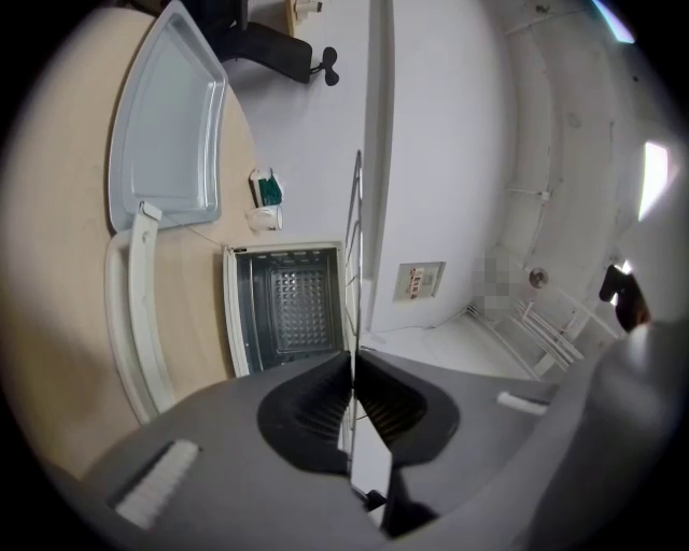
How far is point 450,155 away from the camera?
992 mm

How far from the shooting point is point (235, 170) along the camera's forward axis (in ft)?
1.036

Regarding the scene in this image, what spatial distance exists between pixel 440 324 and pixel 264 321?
216.0cm

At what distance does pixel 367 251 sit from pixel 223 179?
1.229 metres

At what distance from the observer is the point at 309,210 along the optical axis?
1.154 meters

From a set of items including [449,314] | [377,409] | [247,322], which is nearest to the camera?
[377,409]

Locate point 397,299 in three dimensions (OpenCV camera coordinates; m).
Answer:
(0.510, 0.251, 1.610)

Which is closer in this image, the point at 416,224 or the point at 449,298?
the point at 416,224

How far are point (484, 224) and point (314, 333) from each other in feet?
6.287

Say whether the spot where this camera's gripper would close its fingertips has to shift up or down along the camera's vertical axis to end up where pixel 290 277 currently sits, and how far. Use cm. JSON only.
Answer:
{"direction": "up", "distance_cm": 4.7}

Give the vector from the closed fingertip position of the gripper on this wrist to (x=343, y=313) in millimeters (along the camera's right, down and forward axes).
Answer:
(-16, 22, 200)

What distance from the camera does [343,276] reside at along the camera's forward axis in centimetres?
31.4

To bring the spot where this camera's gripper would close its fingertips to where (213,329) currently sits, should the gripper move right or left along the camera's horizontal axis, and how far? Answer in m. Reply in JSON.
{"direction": "left", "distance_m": 0.250}

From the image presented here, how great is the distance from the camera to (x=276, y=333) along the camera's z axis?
1.663 ft

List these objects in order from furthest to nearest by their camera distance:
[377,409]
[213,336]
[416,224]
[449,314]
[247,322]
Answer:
[449,314], [416,224], [247,322], [213,336], [377,409]

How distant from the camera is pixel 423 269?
4.970 ft

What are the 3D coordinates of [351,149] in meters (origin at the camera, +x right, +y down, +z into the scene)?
(0.025, -0.915, 0.996)

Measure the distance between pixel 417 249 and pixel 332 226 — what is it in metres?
0.756

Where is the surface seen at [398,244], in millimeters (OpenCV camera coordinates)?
(421, -254, 1297)

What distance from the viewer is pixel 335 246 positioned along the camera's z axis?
0.323 meters

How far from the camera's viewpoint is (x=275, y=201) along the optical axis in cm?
50.0

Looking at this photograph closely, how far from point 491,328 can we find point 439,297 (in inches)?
36.65

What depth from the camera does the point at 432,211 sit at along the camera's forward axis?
1204 mm

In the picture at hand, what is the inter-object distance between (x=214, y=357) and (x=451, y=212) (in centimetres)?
169.1

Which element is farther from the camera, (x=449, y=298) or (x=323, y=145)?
(x=449, y=298)

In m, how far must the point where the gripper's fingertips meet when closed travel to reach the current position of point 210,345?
0.275

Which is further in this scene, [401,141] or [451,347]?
[451,347]
